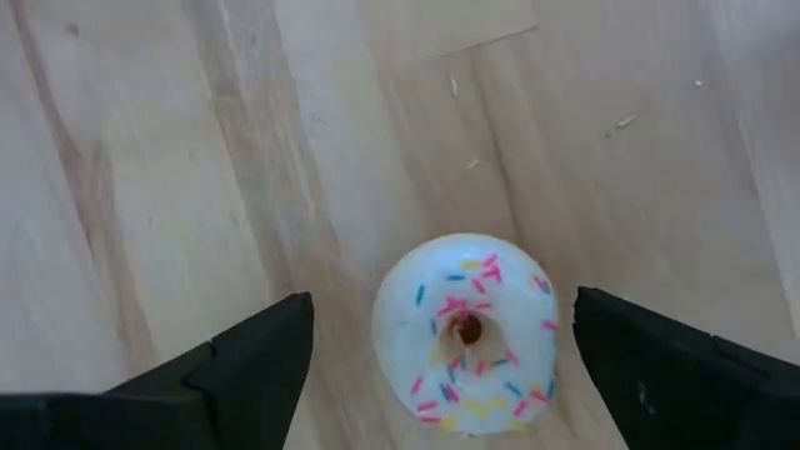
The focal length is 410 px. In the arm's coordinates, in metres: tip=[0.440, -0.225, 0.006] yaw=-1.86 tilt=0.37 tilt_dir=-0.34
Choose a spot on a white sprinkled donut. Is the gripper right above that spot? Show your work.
White sprinkled donut: at (471, 334)
Where the gripper would land: (440, 299)
Error right in the picture ≈ 0.008 m
Error up in the picture ≈ -0.009 m
Picture right, in the arm's axes = (cos(yaw), sin(yaw)) = (cos(-1.86), sin(-1.86)) = (-0.285, -0.958)
Picture up, in the arm's axes = (-sin(yaw), cos(yaw)) = (0.958, -0.285)
Move = error right × picture right + error up × picture up = 0.008 × (-0.285, -0.958) + (-0.009) × (0.958, -0.285) = (-0.011, -0.005) m
Target = tip + move = (0.440, -0.225) + (-0.011, -0.005) = (0.429, -0.230) m
Length of the move = √((-0.011)² + (-0.005)²) = 0.012 m
Lined up (within 0.02 m)? 0.012 < 0.02, so yes
